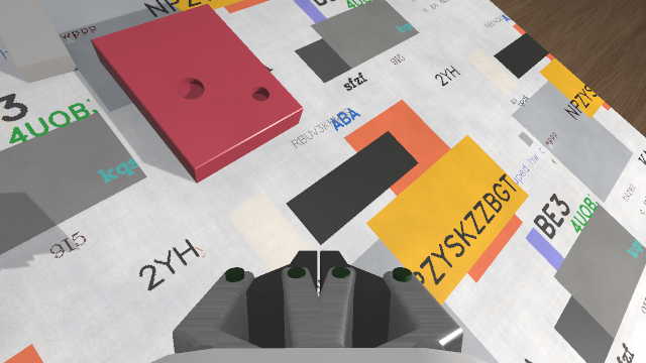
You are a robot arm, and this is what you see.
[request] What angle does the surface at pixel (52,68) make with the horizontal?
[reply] Approximately 90°
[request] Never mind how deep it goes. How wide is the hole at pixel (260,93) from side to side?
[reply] Approximately 10 millimeters
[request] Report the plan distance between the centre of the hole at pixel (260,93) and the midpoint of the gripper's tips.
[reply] Approximately 107 millimeters
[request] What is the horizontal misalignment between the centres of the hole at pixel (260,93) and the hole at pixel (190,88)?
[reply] Approximately 36 millimeters
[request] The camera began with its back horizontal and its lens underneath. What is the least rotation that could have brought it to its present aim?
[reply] Approximately 30°
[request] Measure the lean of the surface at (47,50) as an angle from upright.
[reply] Approximately 90°
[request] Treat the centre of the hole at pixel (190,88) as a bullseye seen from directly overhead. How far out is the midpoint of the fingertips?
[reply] Approximately 116 millimeters
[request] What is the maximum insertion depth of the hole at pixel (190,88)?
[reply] Approximately 4 millimeters
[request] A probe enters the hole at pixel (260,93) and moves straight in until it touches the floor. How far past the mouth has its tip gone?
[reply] Approximately 6 millimeters
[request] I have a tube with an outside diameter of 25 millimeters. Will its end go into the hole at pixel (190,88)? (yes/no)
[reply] No
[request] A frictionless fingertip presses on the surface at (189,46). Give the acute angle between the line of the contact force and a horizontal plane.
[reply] Approximately 90°
